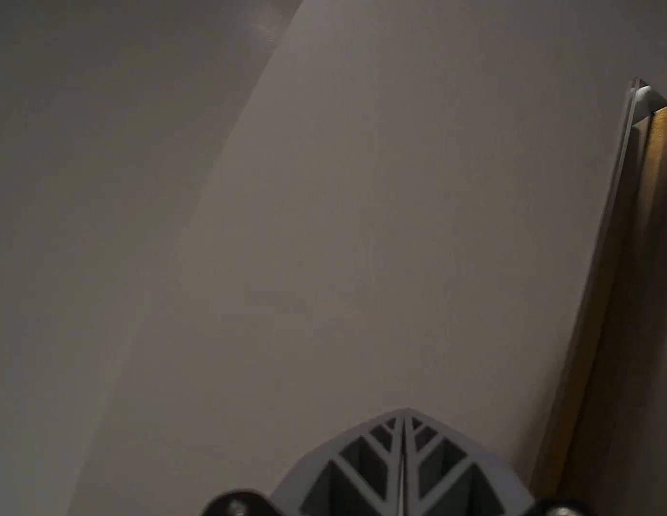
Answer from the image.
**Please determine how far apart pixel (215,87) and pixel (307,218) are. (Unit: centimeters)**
36.2 cm

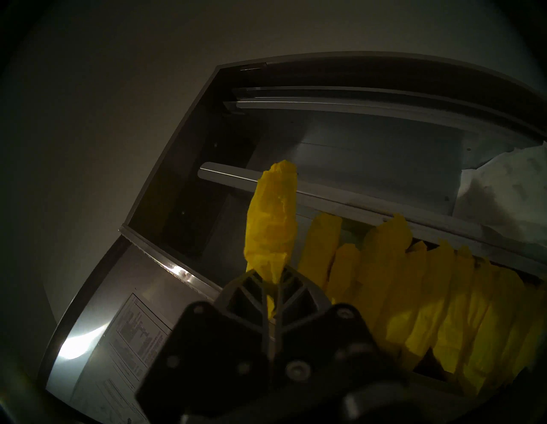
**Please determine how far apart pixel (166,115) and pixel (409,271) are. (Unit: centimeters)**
46.7 cm

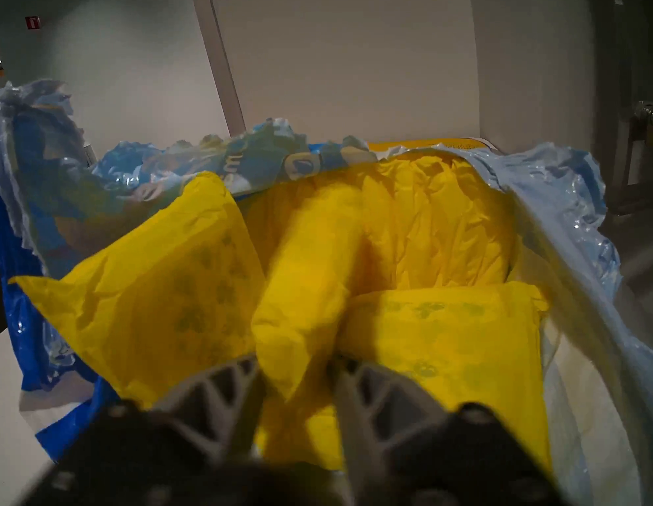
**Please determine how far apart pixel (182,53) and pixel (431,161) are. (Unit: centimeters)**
253.9 cm

